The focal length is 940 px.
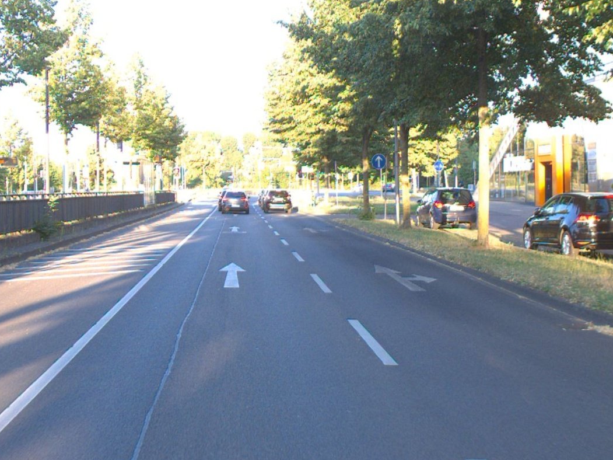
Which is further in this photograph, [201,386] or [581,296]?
[581,296]

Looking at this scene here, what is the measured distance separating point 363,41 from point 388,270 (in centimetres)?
464

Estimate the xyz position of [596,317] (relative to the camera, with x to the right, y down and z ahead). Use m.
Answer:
(3.57, 1.02, 11.90)

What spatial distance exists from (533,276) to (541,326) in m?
4.31

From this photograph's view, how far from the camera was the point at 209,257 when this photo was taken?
72.5 feet

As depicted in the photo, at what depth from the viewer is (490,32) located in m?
19.9

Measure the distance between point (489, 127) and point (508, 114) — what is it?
0.56 meters

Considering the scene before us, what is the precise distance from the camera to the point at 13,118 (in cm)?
7059

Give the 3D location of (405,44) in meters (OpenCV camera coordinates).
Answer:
(2.05, -3.66, 19.52)

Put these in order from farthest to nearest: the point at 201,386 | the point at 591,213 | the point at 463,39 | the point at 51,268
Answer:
the point at 463,39, the point at 591,213, the point at 51,268, the point at 201,386

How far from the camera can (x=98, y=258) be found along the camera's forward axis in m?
21.9

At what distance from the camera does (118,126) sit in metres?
42.5

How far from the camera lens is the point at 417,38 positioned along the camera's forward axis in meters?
20.5

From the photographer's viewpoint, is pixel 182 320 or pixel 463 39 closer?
pixel 182 320

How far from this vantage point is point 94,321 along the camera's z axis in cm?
1138

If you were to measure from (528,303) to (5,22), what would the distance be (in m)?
13.6

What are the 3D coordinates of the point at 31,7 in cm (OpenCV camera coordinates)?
(-655, -505, 2199)

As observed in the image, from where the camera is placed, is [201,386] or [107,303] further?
[107,303]

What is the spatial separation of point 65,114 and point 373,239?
11.2 m

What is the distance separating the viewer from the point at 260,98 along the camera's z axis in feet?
205

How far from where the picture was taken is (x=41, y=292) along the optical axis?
14.7 metres

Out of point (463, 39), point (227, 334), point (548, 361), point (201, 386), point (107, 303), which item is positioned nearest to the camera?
point (201, 386)

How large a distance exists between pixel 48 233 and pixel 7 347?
15704 mm
